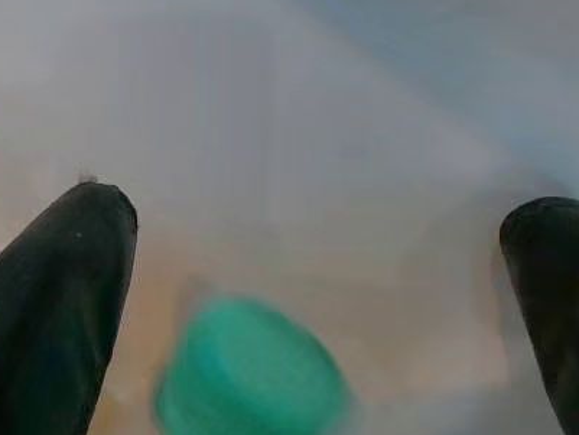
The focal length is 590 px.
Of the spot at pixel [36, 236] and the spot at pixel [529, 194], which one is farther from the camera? spot at pixel [529, 194]
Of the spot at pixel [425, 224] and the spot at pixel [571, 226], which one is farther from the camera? spot at pixel [425, 224]
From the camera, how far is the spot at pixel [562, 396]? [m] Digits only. 0.085
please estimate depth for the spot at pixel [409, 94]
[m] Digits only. 0.105
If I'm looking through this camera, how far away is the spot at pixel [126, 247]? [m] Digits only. 0.090
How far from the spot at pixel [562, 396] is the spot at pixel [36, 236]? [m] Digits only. 0.078
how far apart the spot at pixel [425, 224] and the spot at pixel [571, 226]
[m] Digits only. 0.027
